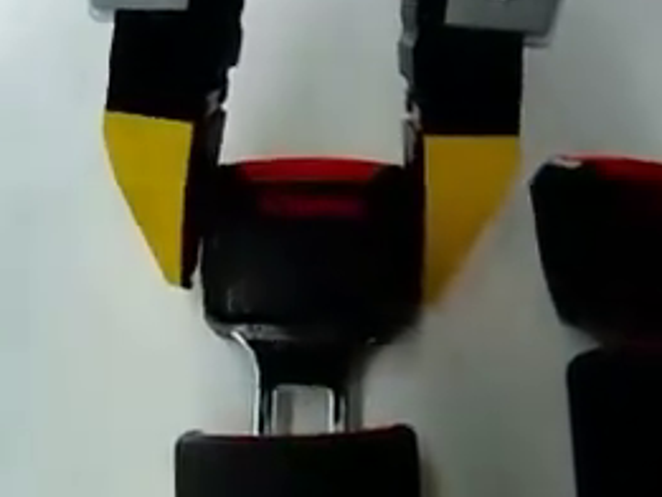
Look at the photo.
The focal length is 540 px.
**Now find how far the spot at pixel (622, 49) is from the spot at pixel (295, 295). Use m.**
0.170 m

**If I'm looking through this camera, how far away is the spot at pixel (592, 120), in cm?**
17.0 cm

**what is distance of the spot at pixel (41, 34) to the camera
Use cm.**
19.4 cm

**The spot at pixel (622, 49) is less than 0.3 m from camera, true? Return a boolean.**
true

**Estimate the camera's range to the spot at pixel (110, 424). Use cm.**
12.9 cm

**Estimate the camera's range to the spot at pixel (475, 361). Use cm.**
13.6 cm

